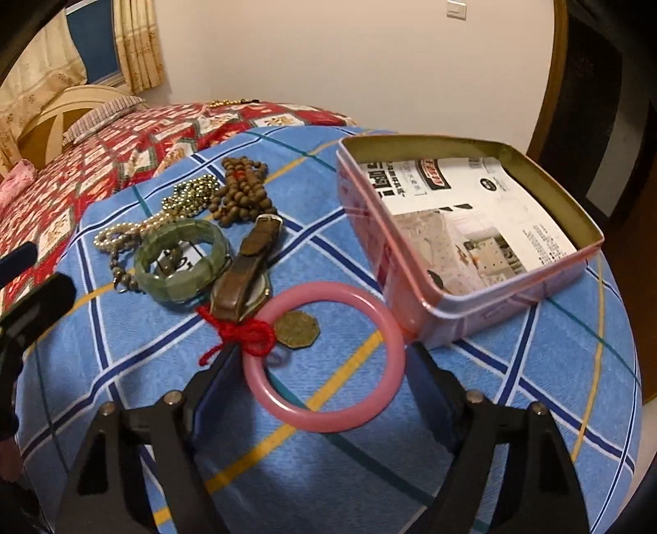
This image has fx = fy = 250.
1. What's the depth of the brown-strapped watch seen at [246, 271] in this frame? Answer in centimetres.
13.1 centimetres
2. What's the depth of the open pink tin seen at [411, 263] in this frame? Answer in centimetres.
9.8 centimetres
3. What's the depth of the bronze coin seen at [297, 330] in this frame? Answer in centimetres.
12.5 centimetres
4. What's the depth of the spot at [499, 328] in this frame? Answer in centimetres.
11.9 centimetres
5. What's the depth of the spot at [277, 298] in this frame? Answer in centimetres.
13.4 centimetres
